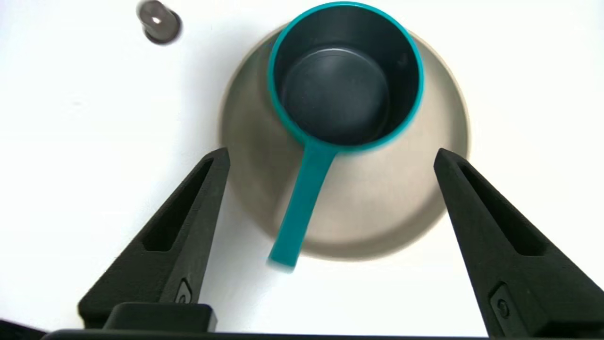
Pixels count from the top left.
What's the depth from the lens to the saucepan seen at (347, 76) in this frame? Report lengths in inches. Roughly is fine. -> approx. 11 inches
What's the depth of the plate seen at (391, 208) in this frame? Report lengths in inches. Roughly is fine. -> approx. 11 inches
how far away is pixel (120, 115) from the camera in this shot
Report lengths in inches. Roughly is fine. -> approx. 11 inches
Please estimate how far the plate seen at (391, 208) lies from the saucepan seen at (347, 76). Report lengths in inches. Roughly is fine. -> approx. 5 inches
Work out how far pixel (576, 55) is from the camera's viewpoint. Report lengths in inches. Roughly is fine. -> approx. 13 inches
